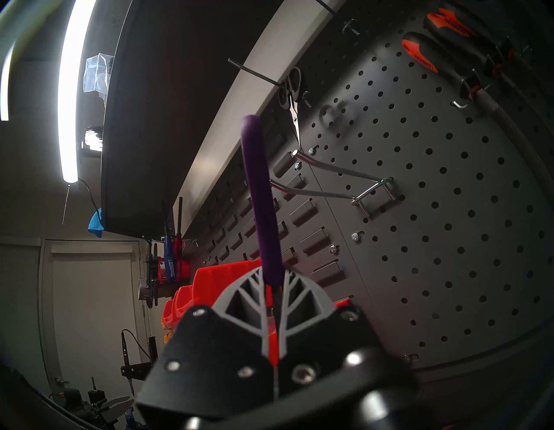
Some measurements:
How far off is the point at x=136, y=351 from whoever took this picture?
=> Around 72.1 inches.
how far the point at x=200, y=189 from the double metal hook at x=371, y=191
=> Best guess: 36.4 inches.
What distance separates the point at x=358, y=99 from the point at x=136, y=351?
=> Roughly 104.4 inches.
